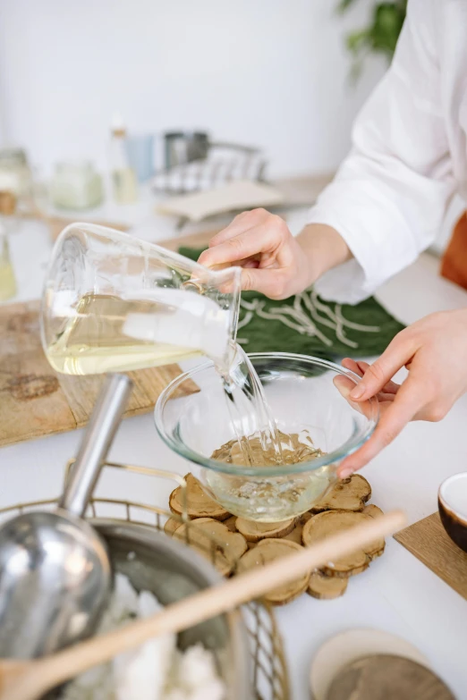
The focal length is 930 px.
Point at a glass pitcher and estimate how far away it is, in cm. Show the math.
Location: (132, 304)
Edge pixels: (45, 295), (236, 316)
Span in the image = √((236 − 45)² + (316 − 295)²) = 192 px
True span ≈ 14.7 cm
Depth = focal length × true span ÷ span in the image = 930 × 14.7 ÷ 192 = 71.2 cm
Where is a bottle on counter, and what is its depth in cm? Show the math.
Location: (121, 165)
Edge pixels: (115, 116), (125, 203)
Span in the image = √((125 − 115)² + (203 − 116)²) = 88 px
True span ≈ 14.2 cm
Depth = focal length × true span ÷ span in the image = 930 × 14.2 ÷ 88 = 150.1 cm
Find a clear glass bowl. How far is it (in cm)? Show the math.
Location: (291, 411)
Edge pixels: (167, 443), (377, 418)
Span in the image = √((377 − 167)² + (443 − 418)²) = 211 px
True span ≈ 17.6 cm
Depth = focal length × true span ÷ span in the image = 930 × 17.6 ÷ 211 = 77.6 cm
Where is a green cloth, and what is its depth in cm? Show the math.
Location: (311, 324)
Edge pixels: (179, 251), (392, 337)
Span in the image = √((392 − 179)² + (337 − 251)²) = 230 px
True span ≈ 25.9 cm
Depth = focal length × true span ÷ span in the image = 930 × 25.9 ÷ 230 = 104.7 cm
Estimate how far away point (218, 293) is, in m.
0.738
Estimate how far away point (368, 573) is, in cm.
72.7
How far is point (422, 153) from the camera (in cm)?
102.1
